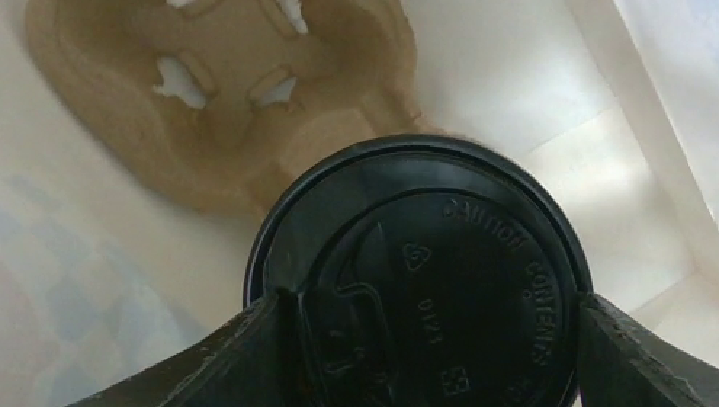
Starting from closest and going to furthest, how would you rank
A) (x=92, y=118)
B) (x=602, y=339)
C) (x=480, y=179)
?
1. (x=602, y=339)
2. (x=480, y=179)
3. (x=92, y=118)

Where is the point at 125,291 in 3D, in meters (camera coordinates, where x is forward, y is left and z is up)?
(0.252, 0.088, -0.034)

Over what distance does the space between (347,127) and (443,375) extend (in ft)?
0.413

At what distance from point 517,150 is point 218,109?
12.5 centimetres

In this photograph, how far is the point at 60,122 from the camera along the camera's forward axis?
0.790 ft

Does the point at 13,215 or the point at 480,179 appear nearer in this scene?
the point at 480,179

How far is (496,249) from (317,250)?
39 mm

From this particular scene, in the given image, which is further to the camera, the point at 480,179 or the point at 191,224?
the point at 191,224

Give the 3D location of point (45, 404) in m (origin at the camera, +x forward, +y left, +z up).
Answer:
(0.252, 0.119, -0.077)

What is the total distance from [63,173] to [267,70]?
3.27 inches

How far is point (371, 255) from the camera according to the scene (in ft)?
0.455

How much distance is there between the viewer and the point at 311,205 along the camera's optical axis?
0.139 metres

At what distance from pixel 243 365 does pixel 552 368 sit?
7.1 cm

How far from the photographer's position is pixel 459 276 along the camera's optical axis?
0.138 m

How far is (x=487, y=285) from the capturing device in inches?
5.42

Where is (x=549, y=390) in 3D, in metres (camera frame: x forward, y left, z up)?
(0.138, -0.044, -0.043)

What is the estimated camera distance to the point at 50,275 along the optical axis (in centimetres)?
24.7

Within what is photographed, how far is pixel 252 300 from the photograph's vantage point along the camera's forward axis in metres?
0.142

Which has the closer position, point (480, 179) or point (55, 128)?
point (480, 179)

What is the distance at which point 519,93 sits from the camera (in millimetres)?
267

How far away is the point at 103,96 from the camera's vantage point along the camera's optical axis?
238 millimetres

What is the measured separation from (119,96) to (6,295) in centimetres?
8.5

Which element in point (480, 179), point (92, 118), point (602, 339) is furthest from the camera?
point (92, 118)
